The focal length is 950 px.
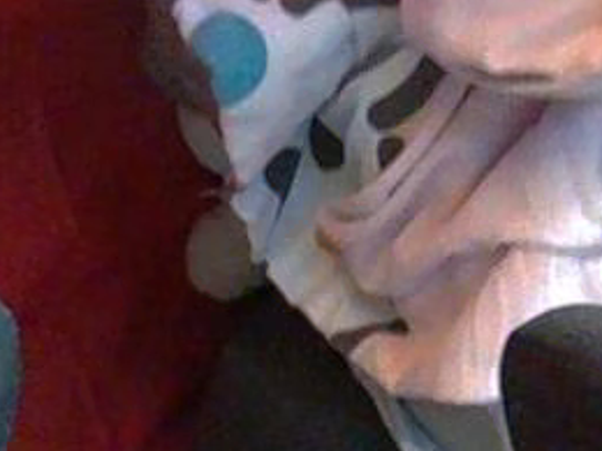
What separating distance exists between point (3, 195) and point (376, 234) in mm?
153

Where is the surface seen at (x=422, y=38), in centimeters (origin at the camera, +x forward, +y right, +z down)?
(26.6, 3.2, -5.1)

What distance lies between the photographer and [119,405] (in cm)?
50.8

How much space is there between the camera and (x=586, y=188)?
0.26 meters

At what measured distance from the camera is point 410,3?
0.27 meters

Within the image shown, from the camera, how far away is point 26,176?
362mm

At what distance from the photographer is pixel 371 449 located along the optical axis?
41.4cm

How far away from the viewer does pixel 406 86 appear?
283 millimetres

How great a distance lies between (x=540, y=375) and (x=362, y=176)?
0.21 metres

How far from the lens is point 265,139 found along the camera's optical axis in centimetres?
29.5

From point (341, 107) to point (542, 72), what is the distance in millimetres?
73

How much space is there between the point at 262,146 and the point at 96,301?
183 millimetres

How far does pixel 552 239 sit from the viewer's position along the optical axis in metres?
0.26

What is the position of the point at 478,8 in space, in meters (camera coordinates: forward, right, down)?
(0.248, 0.044, -0.055)

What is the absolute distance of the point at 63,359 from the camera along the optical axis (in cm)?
45.3

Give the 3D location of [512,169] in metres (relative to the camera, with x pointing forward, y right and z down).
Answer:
(0.264, 0.057, -0.015)
